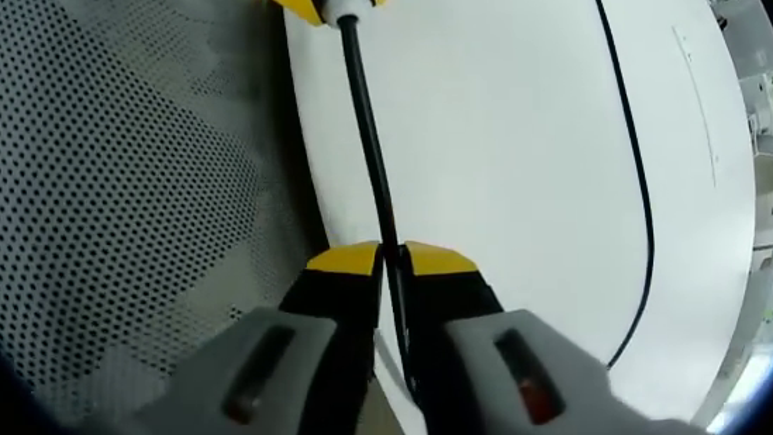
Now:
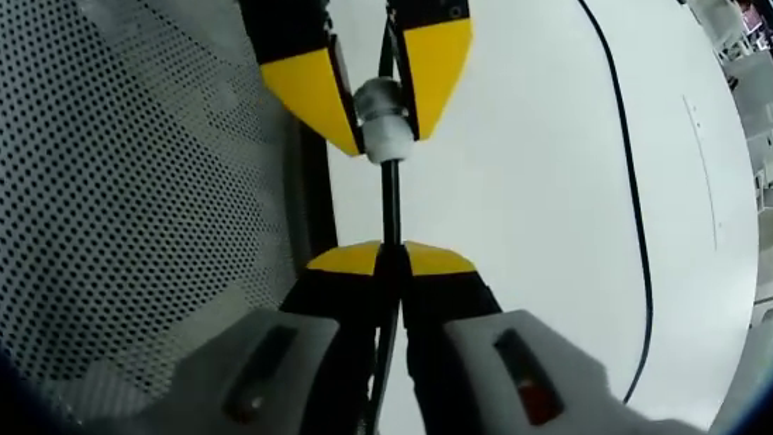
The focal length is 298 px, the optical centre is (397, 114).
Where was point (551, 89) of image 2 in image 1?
[532, 13]
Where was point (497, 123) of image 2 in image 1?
[476, 48]
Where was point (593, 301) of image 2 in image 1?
[594, 239]
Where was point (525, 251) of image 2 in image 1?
[518, 185]
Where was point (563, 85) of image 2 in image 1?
[546, 9]
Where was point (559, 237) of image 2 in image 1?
[553, 169]
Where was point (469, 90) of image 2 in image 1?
[443, 15]
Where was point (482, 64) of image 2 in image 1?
out of view
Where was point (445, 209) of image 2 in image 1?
[426, 142]
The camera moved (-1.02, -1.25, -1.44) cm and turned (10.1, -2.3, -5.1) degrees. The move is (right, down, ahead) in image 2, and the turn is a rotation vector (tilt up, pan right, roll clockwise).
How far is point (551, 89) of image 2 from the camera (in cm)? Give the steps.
Same point in image 1: (532, 13)
Lens distortion: too large to triangulate
Depth by eye ~ 25.2 cm
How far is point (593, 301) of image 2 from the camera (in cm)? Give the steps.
Same point in image 1: (594, 239)
Lens distortion: too large to triangulate
Depth by eye ~ 17.4 cm
